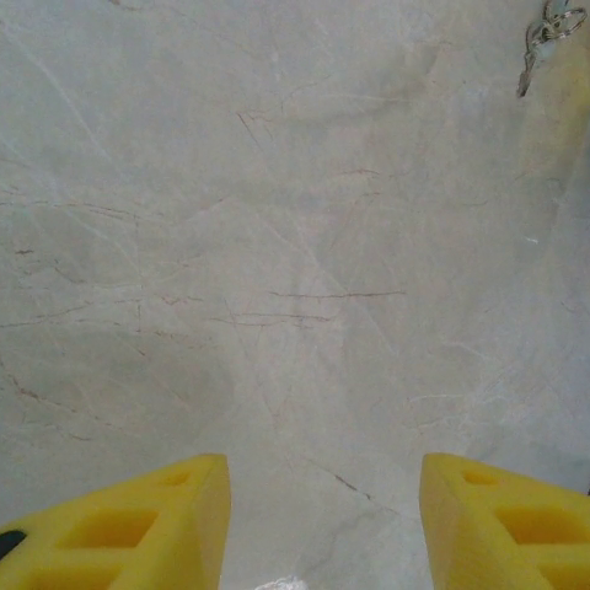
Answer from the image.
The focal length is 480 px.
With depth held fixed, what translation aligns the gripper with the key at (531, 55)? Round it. Right 8 cm; up 7 cm.
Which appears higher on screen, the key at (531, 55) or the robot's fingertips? The key at (531, 55).
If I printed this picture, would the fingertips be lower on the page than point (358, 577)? No.
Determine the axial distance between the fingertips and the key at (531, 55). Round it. 13 cm.
